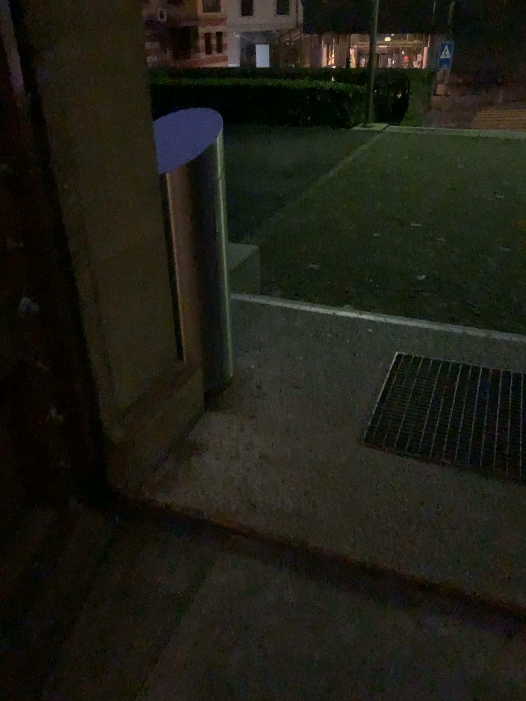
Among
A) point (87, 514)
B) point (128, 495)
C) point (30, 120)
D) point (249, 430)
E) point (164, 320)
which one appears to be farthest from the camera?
point (249, 430)

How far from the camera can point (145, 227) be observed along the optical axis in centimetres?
177

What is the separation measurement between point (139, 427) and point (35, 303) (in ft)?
2.14

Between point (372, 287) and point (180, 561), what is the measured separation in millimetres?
3104

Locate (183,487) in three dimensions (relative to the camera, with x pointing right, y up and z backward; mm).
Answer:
(-251, -464, -1872)

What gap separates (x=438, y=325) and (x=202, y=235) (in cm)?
137

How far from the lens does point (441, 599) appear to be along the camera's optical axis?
4.93ft

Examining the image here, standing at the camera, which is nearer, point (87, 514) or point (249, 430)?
point (87, 514)

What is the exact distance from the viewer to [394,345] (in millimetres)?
2719

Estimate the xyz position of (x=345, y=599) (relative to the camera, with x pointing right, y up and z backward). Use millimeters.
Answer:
(217, -668, -1517)

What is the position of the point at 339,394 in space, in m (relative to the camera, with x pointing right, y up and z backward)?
(0.32, -0.21, -2.38)

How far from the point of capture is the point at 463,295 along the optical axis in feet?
13.8

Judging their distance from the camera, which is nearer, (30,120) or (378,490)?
(30,120)

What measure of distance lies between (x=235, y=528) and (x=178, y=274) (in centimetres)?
85

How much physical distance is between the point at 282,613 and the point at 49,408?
779 mm

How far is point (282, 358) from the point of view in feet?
8.63

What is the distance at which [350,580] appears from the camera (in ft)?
5.12

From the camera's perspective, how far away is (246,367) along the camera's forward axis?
2574 millimetres

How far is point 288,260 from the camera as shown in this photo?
4801mm

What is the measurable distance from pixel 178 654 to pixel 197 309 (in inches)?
44.7

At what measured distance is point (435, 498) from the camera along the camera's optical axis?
1.81m

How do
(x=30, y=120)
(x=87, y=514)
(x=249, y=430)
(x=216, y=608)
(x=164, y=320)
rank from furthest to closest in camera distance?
(x=249, y=430) > (x=164, y=320) > (x=87, y=514) > (x=216, y=608) > (x=30, y=120)

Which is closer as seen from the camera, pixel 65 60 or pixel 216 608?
pixel 65 60
